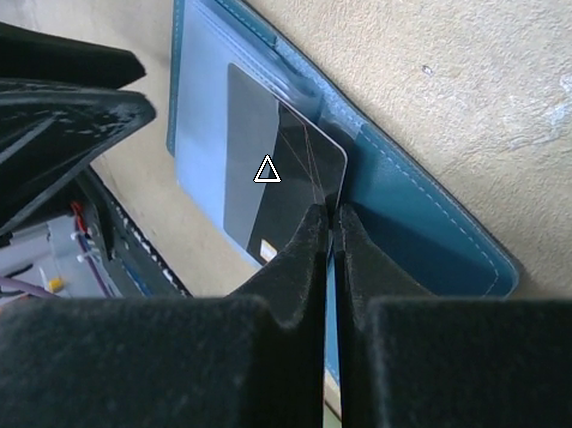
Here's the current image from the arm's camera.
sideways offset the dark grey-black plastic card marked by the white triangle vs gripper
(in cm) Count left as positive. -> 2.2
